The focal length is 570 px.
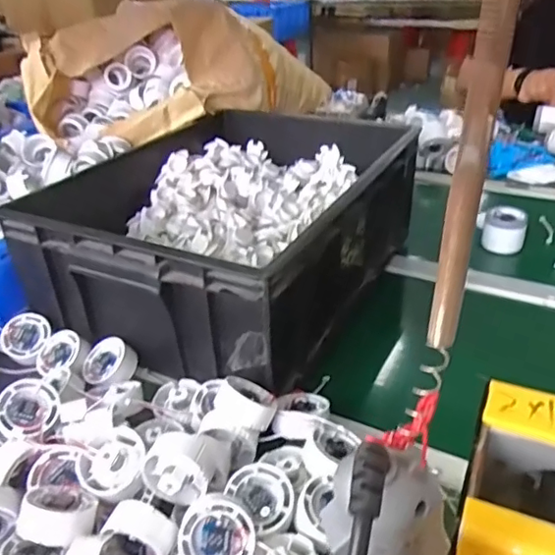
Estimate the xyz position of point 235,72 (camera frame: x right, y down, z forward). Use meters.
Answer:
(-0.075, -0.364, 1.007)

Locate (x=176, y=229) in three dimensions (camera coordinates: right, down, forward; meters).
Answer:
(-0.136, -0.065, 0.759)

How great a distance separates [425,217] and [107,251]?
77.3 cm

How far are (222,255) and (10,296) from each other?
258mm

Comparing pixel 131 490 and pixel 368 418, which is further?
pixel 368 418

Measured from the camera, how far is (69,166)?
808 millimetres

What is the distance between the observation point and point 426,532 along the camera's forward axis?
199mm

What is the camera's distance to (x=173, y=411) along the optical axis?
55.9 centimetres

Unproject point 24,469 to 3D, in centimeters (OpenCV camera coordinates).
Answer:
(-21.2, 16.0, 47.1)

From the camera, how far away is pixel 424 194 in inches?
44.94

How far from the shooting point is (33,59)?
36.52 inches

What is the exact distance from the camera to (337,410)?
604mm

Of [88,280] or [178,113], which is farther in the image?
[178,113]

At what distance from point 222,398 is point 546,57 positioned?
4.459 feet

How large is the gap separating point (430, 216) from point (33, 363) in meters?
0.818

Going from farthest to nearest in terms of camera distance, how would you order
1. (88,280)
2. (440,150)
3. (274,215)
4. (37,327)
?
(440,150) → (274,215) → (37,327) → (88,280)

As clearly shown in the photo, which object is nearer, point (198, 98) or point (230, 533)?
point (230, 533)

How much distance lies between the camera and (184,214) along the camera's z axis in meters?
0.771

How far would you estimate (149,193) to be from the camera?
78.4 centimetres

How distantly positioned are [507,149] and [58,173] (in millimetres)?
845

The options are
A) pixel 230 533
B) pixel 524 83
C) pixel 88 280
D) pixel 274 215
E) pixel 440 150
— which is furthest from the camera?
pixel 524 83

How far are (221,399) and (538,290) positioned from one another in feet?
1.565

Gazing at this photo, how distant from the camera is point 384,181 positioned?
27.68 inches
